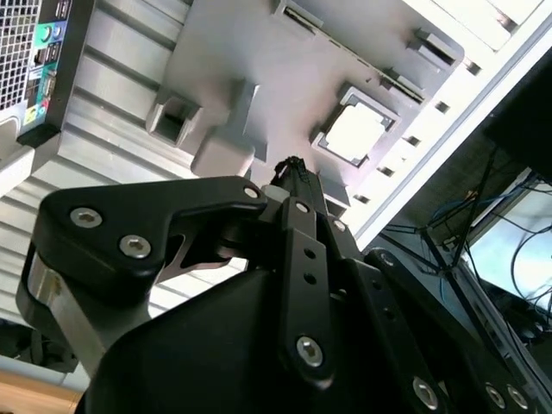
How much distance separates the camera from the cpu near (354, 133)? Reply in plain English.
=> Roughly 12.2 inches from the viewpoint.
In this photo, does the spot at pixel (304, 124) lie less than 27 inches from the point the shot was taken from?
=> yes
Depth of the spot at pixel (45, 128) from the viewer? Reply in plain English.
=> Estimated at 12.0 inches.
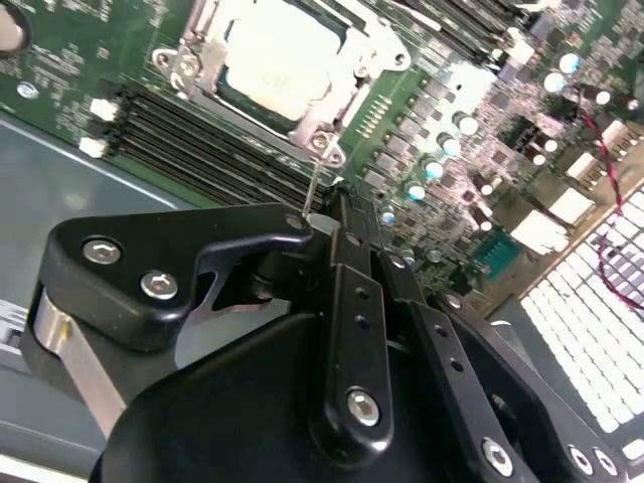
How much distance separates the camera from the spot at pixel (626, 434)? Reply in plain English.
=> Roughly 5.5 inches from the viewpoint.
In this photo, does the spot at pixel (493, 261) lie less than 4 inches from the point the shot was taken from?
=> no
Depth of the spot at pixel (339, 57) from the viewer? Reply in plain English.
=> Estimated at 7.0 inches.
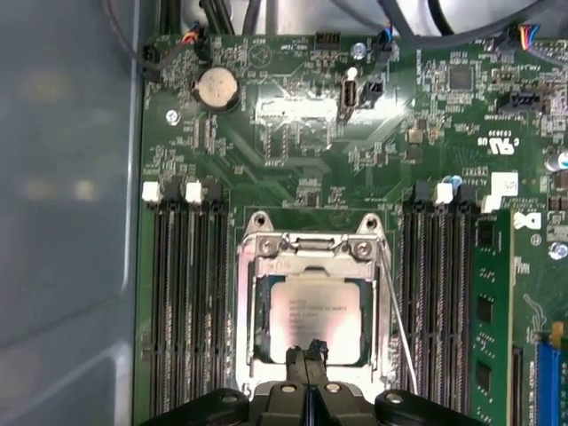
How much distance separates the camera from the spot at pixel (341, 339)? Reply in plain English.
=> Roughly 6.6 inches from the viewpoint.
In this photo, does the green memory module near (490, 302) lie less than 2.6 inches from the point the shot was taken from?
=> no
Depth of the spot at pixel (299, 91) from the viewer? Reply in plain English.
=> Estimated at 7.1 inches.
